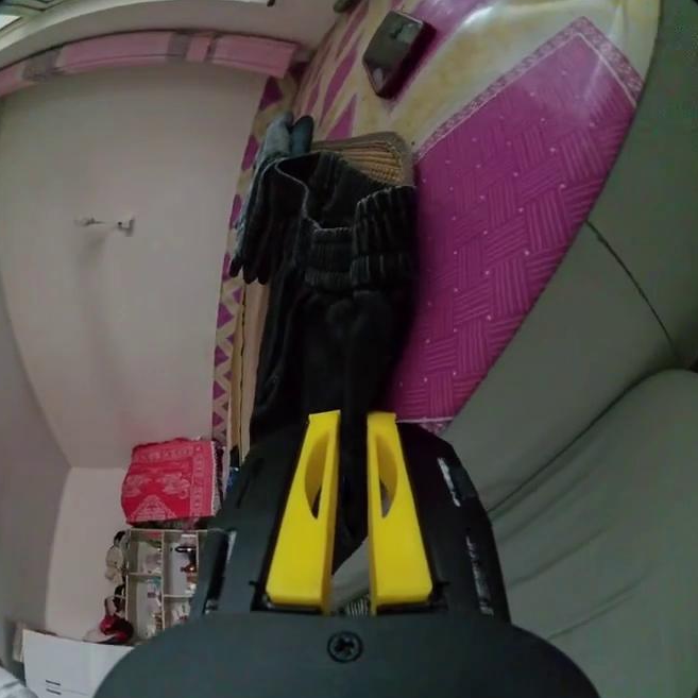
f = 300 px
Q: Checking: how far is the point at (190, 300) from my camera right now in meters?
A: 2.88 m
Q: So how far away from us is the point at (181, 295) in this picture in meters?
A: 2.83 m
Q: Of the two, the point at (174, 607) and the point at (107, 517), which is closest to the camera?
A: the point at (174, 607)
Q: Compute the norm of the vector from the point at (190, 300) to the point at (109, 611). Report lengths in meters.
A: 3.88 m
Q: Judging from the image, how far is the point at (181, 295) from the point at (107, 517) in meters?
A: 3.36 m
